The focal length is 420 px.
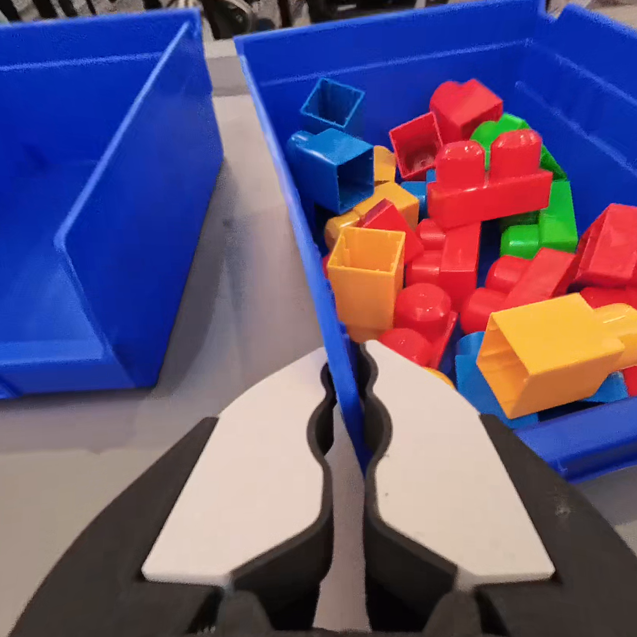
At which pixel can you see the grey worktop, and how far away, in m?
(19, 527), 0.199 m

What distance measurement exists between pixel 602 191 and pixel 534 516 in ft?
0.845

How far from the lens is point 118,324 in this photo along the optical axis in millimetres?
205

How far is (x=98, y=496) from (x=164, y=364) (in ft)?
0.267

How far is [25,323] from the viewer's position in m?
0.298

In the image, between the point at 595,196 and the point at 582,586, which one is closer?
the point at 582,586

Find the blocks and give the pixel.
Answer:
[529, 258]

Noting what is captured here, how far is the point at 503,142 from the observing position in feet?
0.771

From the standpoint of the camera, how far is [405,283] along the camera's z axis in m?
0.240

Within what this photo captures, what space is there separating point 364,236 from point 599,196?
16.2 cm

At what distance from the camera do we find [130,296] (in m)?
0.218

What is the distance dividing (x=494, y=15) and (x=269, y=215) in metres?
0.203

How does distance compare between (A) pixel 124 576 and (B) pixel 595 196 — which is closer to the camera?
(A) pixel 124 576

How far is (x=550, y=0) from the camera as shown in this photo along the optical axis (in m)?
1.367

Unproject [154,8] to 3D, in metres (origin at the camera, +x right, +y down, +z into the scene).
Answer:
(-0.876, -1.673, 2.676)

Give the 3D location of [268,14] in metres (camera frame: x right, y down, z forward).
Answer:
(-0.235, -1.537, 2.448)

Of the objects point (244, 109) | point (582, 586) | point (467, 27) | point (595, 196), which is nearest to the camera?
point (582, 586)

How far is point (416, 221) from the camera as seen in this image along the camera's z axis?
0.886ft

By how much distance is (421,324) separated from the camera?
19.7 centimetres
